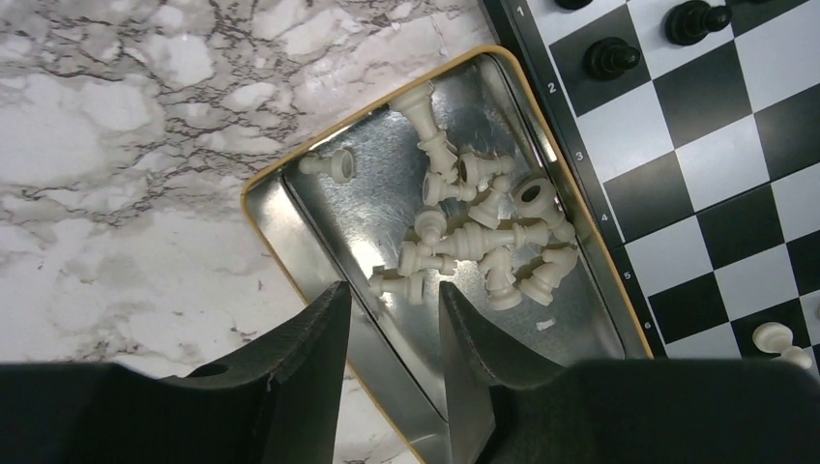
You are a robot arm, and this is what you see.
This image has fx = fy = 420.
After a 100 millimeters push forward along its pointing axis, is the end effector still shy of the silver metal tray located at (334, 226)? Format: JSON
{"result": false}

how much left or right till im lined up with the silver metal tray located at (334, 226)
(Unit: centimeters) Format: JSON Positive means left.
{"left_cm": 3.3}

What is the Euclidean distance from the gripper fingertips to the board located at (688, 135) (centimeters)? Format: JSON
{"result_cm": 13.8}

